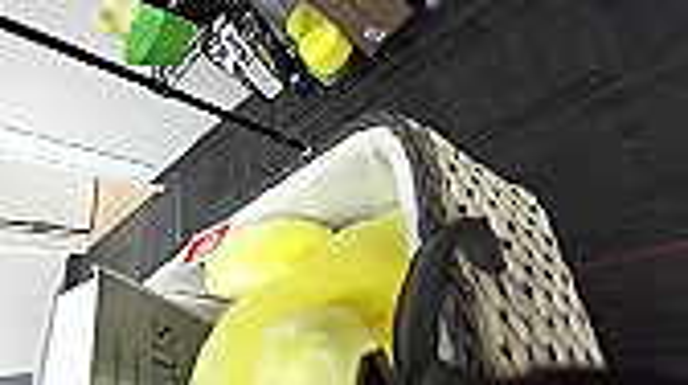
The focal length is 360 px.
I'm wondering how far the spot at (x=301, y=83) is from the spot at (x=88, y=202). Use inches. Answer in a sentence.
The distance separating the spot at (x=88, y=202) and the spot at (x=301, y=83) is roughly 97.5 inches.
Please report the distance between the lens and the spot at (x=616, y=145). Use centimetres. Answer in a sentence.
The spot at (x=616, y=145) sits 70.6 centimetres from the camera.
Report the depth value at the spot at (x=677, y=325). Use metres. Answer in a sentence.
In camera coordinates, the spot at (x=677, y=325) has a depth of 0.601 metres.
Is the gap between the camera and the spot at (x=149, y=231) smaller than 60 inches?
Nope.
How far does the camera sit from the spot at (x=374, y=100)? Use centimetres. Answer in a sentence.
The spot at (x=374, y=100) lies at roughly 116.0 centimetres from the camera.
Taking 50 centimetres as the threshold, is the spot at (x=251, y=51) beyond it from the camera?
Yep.
